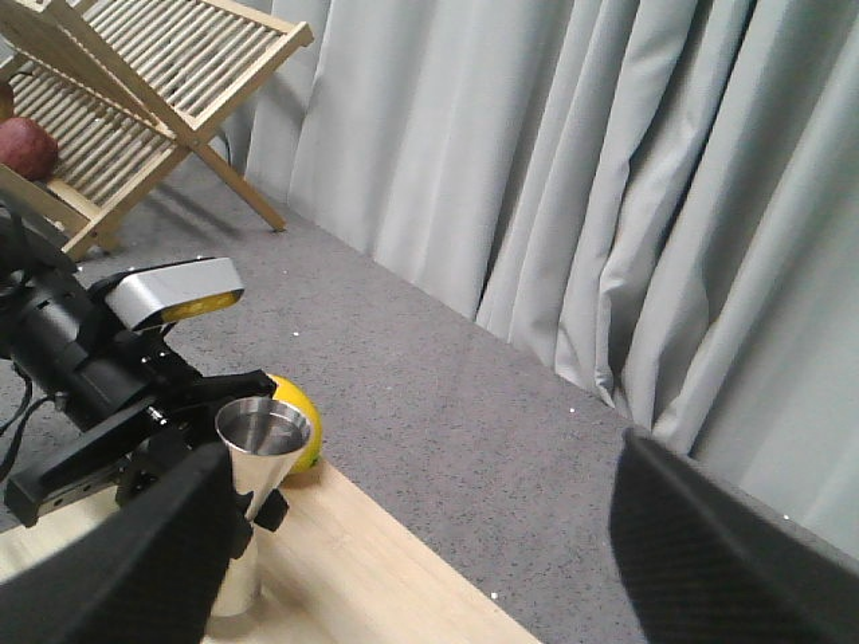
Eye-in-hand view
The gap from the gripper tips to the light wooden board near <364, 582> is around 0.341 meters.
The forward distance from the fingertips along the gripper's pointing direction to the steel jigger near <255, 509> is 0.183 meters.
The left/right displacement of the steel jigger near <255, 509> relative to the tool tip is 0.089 meters left.
According to the wrist camera, the steel jigger near <255, 509> sits relative to the claw's center line at 0.144 meters down.
